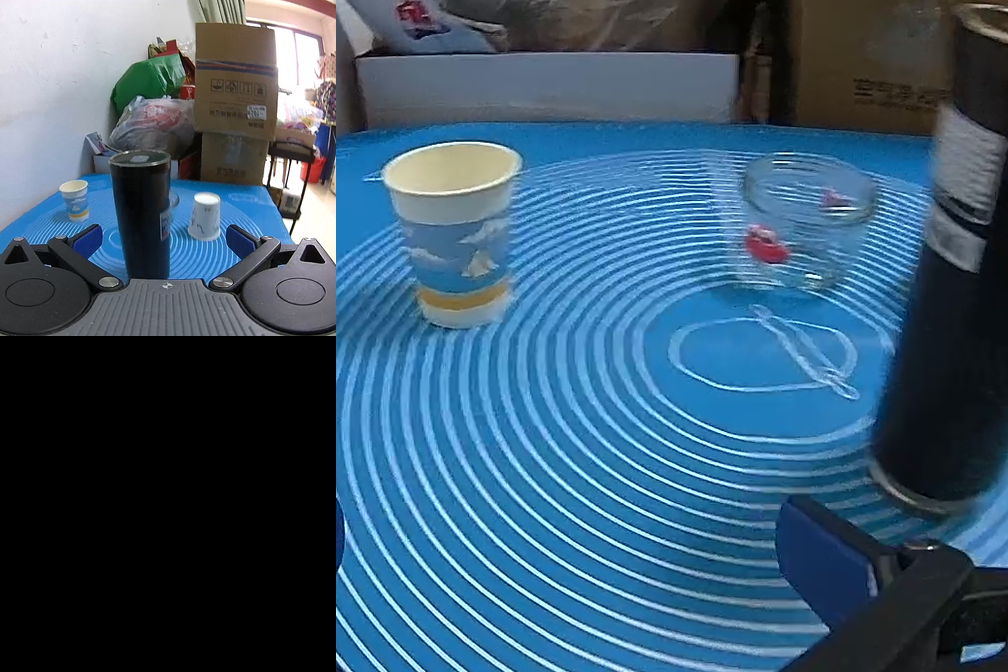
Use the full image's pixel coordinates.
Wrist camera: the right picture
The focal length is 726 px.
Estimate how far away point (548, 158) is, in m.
0.591
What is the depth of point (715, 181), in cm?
54.1
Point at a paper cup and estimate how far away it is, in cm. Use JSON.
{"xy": [453, 232], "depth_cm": 35.6}
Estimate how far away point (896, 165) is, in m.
0.576
